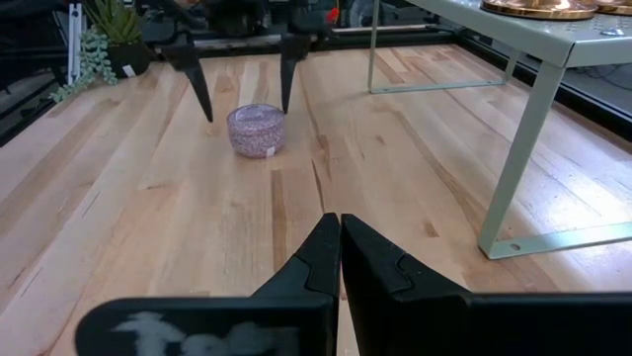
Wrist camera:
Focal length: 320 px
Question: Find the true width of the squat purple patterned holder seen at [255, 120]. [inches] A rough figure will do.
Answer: Close to 2 inches.

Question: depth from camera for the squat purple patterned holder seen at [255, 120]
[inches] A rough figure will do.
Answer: 13 inches or so.

